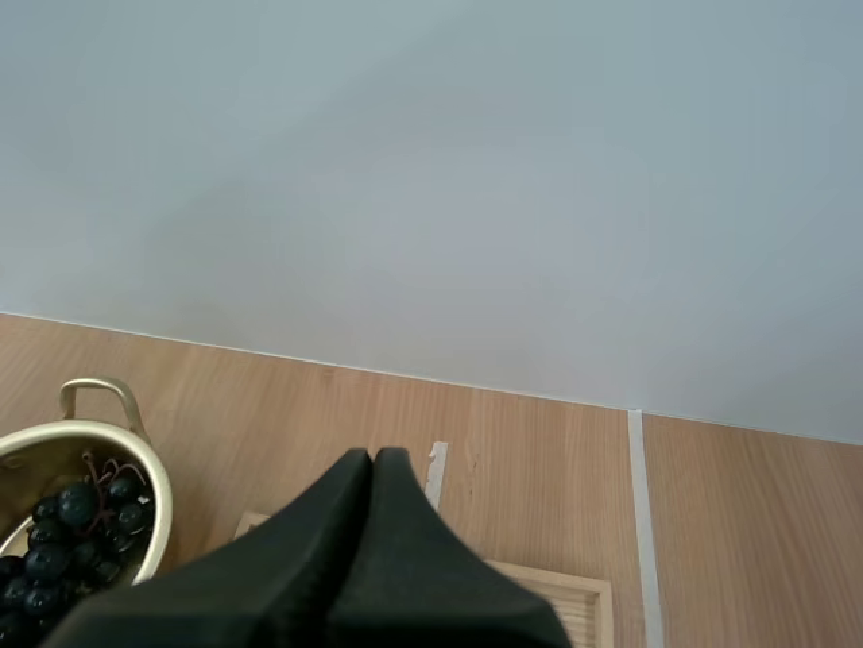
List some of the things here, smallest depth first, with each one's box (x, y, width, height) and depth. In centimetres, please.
wooden tray: [235, 512, 379, 136], 35.4 cm
gold metal pot: [0, 378, 173, 205], 36.6 cm

